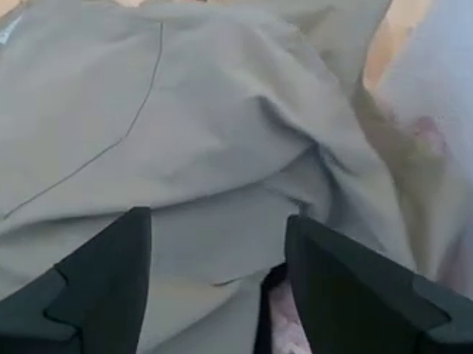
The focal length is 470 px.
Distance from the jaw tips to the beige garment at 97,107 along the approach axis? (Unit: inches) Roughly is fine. About 5 in
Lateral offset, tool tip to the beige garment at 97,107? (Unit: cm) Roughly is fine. Left 5 cm
